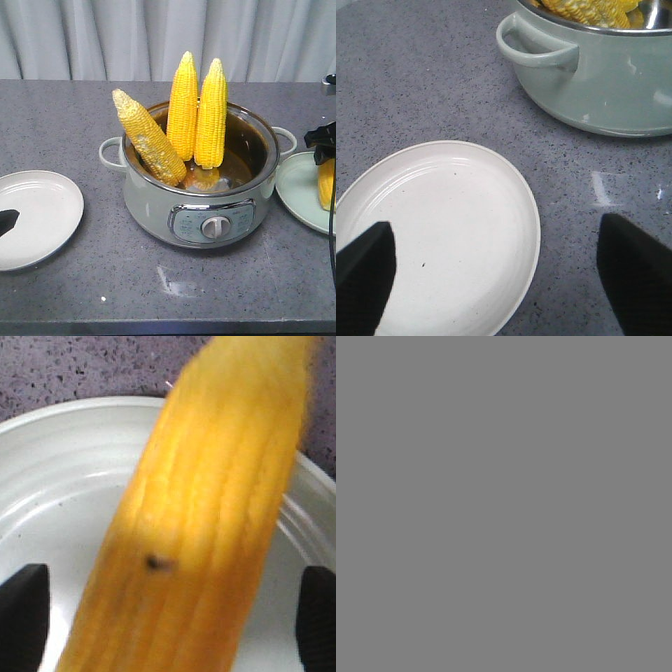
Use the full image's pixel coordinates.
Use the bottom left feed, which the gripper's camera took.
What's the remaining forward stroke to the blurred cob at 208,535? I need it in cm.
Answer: ~2.2 cm.
